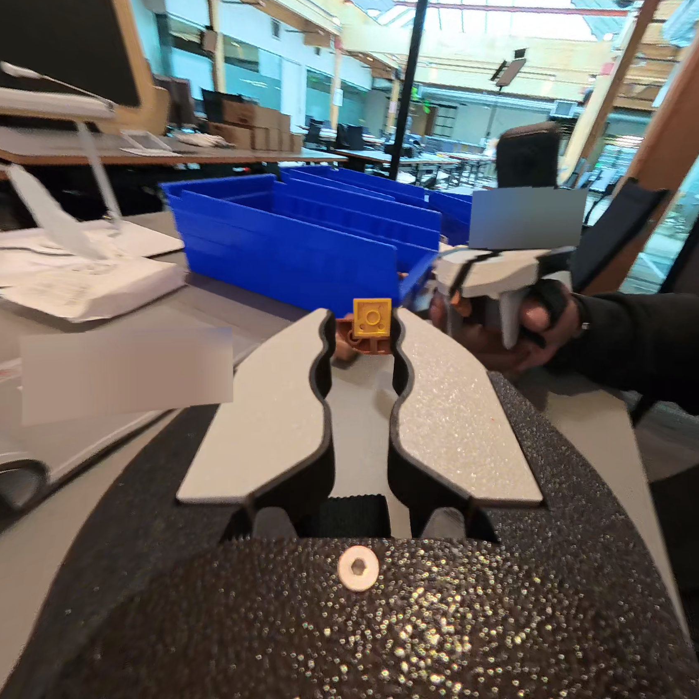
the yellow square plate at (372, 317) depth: 14cm.
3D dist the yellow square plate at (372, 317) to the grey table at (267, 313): 26cm.
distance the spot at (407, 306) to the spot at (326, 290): 9cm.
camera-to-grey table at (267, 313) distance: 38cm.
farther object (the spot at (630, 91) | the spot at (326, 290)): The spot at (630, 91).
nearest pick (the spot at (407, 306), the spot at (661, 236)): The spot at (407, 306).
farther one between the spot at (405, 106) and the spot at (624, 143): The spot at (624, 143).
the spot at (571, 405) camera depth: 30cm.
